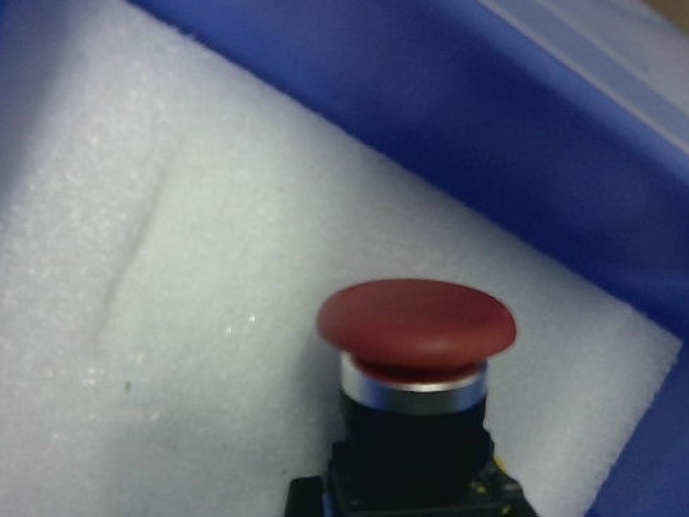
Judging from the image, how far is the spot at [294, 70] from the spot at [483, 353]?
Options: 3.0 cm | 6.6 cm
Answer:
6.6 cm
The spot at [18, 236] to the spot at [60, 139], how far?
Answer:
2.0 cm
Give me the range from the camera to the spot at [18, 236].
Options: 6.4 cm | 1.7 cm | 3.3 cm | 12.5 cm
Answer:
12.5 cm
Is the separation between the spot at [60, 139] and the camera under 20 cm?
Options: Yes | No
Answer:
Yes
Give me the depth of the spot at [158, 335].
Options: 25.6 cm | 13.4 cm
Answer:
13.4 cm
